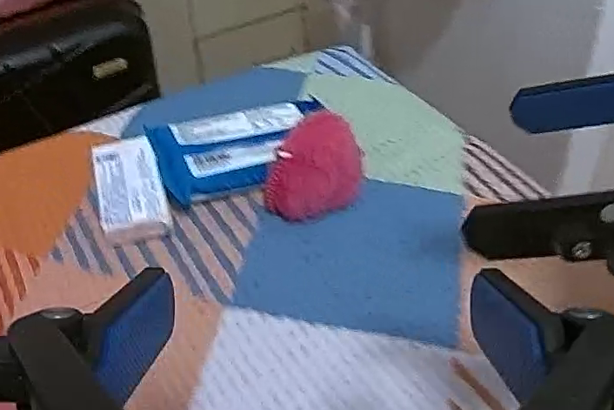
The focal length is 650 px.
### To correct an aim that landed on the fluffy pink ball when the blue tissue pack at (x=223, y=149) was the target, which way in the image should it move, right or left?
left

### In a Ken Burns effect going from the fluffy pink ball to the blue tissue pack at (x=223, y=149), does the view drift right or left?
left

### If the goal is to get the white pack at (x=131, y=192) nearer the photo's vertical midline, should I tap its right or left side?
left

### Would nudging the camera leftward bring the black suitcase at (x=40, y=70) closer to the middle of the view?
yes

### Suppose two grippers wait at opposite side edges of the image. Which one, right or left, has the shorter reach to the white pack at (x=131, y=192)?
left

